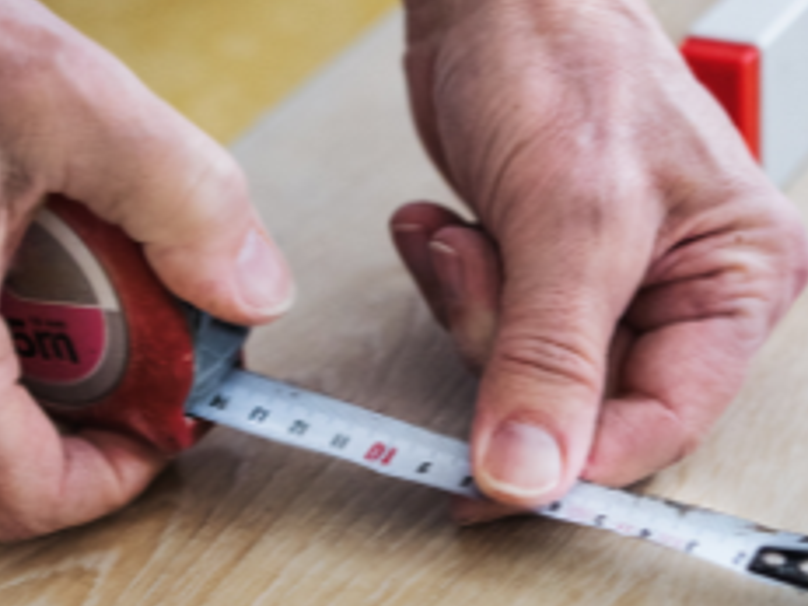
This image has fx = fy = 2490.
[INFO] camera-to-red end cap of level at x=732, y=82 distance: 25.9 inches.
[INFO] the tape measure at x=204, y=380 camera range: 22.9 inches.
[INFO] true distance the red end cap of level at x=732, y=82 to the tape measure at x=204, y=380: 6.8 inches.
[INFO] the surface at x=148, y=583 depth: 23.0 inches.
